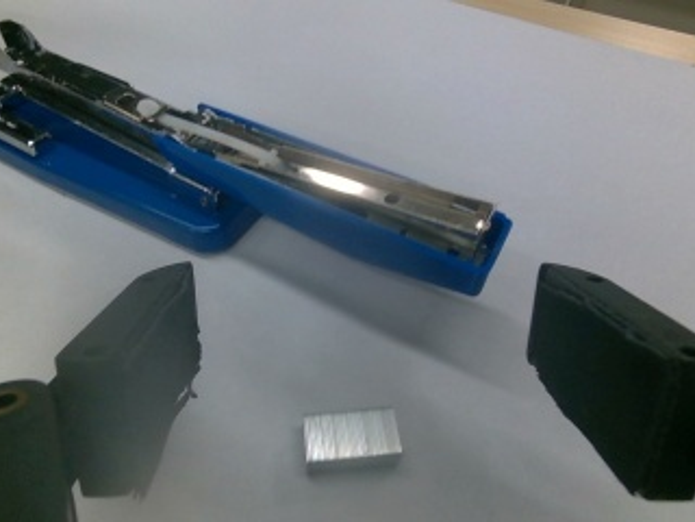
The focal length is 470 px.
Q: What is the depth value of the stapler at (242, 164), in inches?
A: 5.7 inches
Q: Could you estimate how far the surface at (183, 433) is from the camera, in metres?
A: 0.123 metres
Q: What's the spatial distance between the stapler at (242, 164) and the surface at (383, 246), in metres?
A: 0.052 metres
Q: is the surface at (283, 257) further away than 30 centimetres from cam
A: No
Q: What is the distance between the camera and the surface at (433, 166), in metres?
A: 0.201 metres
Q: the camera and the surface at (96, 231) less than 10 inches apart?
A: Yes
